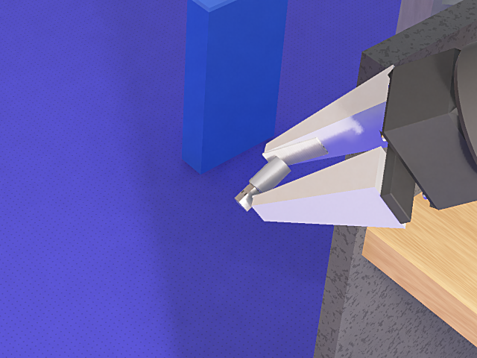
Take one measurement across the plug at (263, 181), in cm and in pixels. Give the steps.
Real span ~ 3.2 cm
Opposite edges: (240, 205), (283, 162)
Apparent span = sqrt((283 - 240)**2 + (205 - 162)**2) = 61 px
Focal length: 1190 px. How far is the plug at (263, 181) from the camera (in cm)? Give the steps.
Distance = focal length * real span / apparent span = 1190 * 3.2 / 61 = 62.4 cm
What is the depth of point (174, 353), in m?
1.76
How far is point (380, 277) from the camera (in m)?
0.86
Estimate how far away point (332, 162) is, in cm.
209.3
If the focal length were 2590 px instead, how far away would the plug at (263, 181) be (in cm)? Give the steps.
Distance = focal length * real span / apparent span = 2590 * 3.2 / 61 = 135.9 cm
